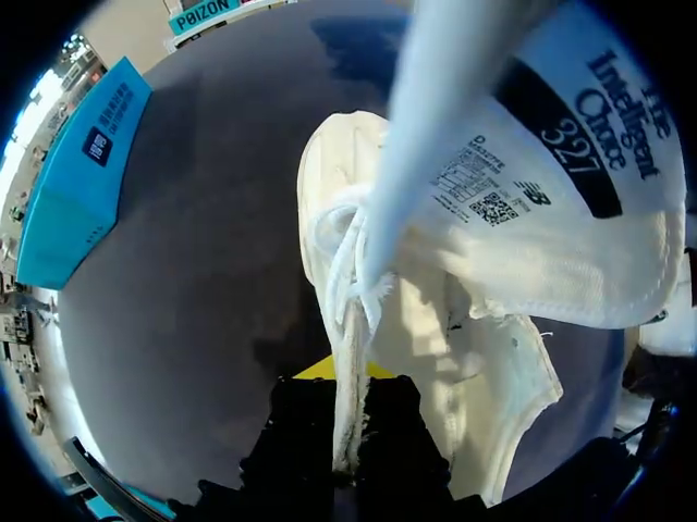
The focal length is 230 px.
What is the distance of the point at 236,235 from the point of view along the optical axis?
17.4cm

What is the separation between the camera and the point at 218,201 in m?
0.180

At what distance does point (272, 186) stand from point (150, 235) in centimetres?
14.9

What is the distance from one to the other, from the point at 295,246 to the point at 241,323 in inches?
2.90

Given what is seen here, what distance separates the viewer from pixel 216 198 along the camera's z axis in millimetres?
181

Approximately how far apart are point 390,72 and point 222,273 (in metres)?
0.299

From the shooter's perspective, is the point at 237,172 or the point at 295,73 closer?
the point at 237,172

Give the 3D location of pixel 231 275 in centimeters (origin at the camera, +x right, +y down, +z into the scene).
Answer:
(-9.2, 0.7, 16.8)

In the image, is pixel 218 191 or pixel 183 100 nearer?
pixel 218 191

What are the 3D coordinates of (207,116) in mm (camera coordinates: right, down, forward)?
(-175, -189, 205)

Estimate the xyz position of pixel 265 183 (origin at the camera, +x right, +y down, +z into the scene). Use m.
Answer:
(-0.070, -0.072, 0.181)

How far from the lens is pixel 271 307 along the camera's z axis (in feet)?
0.533

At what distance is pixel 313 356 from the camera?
0.509 feet

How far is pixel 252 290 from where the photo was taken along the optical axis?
165 mm

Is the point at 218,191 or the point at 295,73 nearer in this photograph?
the point at 218,191

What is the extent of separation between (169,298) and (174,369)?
0.218 feet

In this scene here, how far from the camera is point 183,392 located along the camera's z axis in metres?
0.149

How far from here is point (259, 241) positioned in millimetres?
172

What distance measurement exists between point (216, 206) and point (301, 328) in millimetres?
133

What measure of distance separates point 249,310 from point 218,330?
3.4cm

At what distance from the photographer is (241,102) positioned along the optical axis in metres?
0.206
